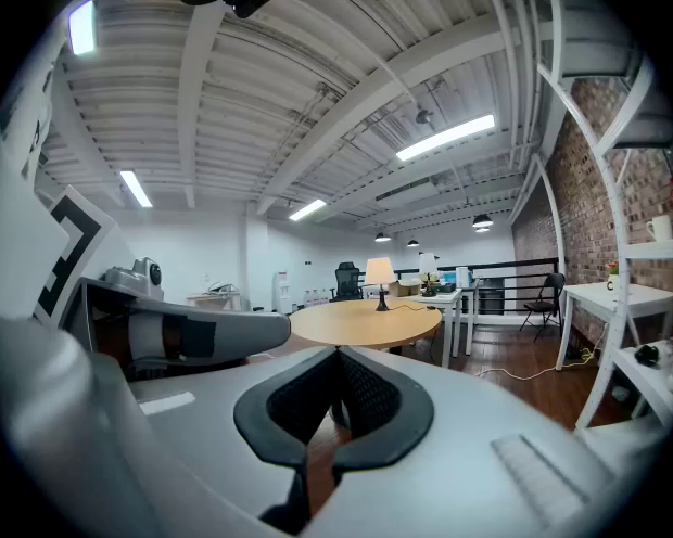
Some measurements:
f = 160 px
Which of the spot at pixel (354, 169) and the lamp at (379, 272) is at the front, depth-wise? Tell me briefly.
the lamp at (379, 272)
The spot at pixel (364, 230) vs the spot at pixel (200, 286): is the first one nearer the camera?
no
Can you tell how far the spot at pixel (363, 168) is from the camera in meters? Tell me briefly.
Depth: 2.84 m.
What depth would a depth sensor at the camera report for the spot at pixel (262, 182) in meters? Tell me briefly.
Estimated at 3.03 m.
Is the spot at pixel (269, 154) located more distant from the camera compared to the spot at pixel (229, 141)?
yes
